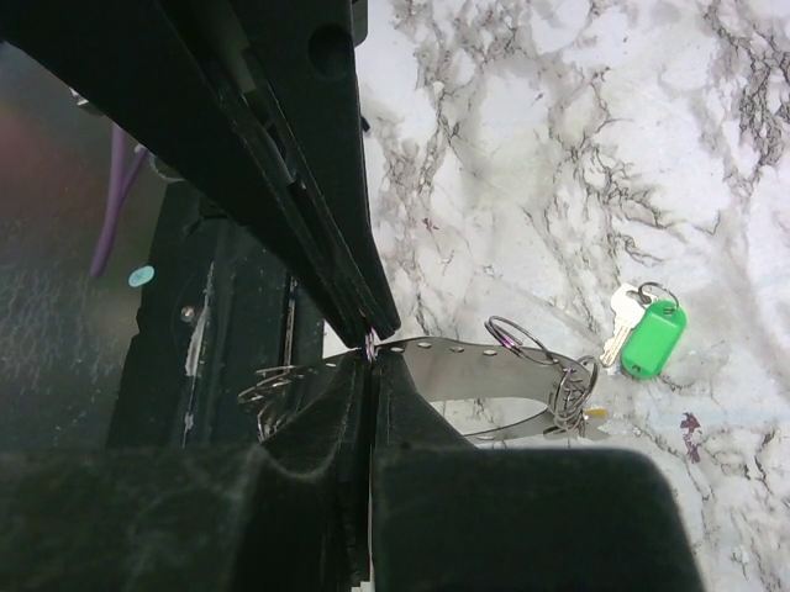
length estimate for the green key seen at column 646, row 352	0.050 m
